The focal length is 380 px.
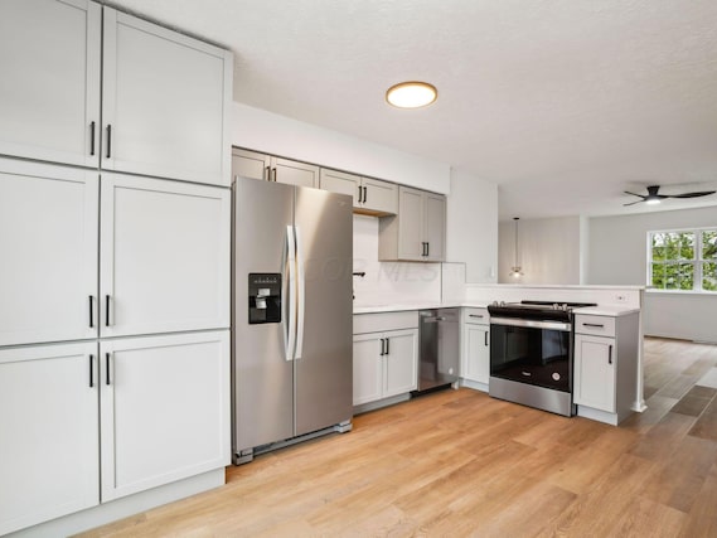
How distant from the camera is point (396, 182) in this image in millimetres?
3962

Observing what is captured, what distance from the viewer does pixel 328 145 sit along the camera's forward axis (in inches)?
134

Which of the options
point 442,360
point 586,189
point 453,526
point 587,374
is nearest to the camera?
point 453,526

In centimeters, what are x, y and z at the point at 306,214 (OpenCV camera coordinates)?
(-36, -38, 267)

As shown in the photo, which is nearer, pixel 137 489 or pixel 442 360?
pixel 137 489

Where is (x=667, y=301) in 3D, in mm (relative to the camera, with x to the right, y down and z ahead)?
(6033, 640, 7437)

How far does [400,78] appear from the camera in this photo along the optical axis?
2520mm

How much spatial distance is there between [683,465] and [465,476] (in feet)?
4.90

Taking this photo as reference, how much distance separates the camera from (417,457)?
258cm

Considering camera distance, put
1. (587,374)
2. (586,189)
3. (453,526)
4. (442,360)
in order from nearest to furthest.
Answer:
1. (453,526)
2. (587,374)
3. (442,360)
4. (586,189)

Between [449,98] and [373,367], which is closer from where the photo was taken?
[449,98]

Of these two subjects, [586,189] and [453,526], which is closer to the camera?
[453,526]

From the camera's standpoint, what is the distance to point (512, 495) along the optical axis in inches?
84.7

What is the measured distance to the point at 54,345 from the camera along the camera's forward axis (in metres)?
1.72

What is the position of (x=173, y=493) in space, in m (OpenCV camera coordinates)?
(-1.01, 1.22, 2.07)

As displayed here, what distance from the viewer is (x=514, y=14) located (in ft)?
6.20

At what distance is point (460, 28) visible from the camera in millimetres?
2003

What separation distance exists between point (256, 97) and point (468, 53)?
1.52 meters

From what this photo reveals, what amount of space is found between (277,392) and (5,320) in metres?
1.47

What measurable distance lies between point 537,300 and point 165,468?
148 inches

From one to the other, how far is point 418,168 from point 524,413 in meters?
2.68

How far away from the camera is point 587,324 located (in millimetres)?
3336

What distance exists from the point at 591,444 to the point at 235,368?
2.65m
